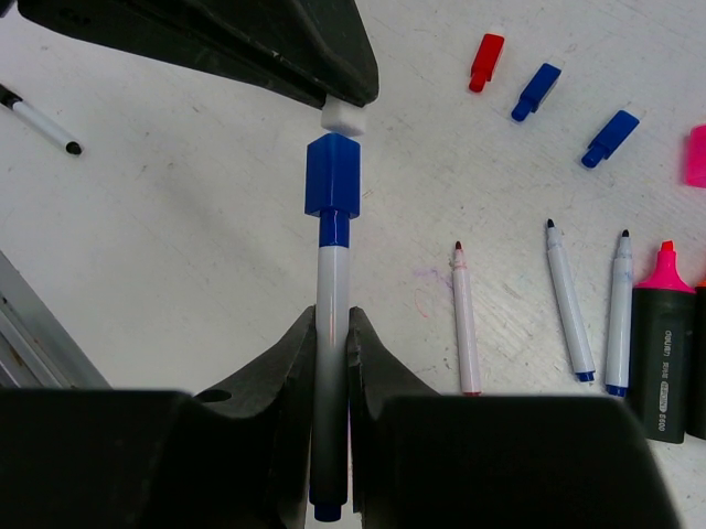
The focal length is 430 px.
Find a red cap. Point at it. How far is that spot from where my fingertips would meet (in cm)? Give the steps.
Where the fingertips would meet: pixel (334, 319), depth ≈ 14.9 cm
Red cap: pixel (491, 44), depth ≈ 26.0 cm
Forward = object depth - fingertip depth = 26.0 - 14.9 = 11.1 cm
Right of the fingertips ≈ 9.0 cm
Down from the fingertips ≈ -15.4 cm
Total distance = sqrt(forward^2 + right^2 + down^2) = sqrt(11.1^2 + 9.0^2 + (-15.4)^2) = 21.0 cm
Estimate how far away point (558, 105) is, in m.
0.256
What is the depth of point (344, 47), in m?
0.110
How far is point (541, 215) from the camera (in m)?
0.246
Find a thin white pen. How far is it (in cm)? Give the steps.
Position in the image: (575, 331)
Edge pixels: (547, 222), (587, 381)
Span in pixels = sqrt((587 - 547)^2 + (381 - 222)^2) = 164 px
Real span ≈ 8.7 cm
Depth = focal length * real span / span in pixels = 430 * 8.7 / 164 = 22.8 cm
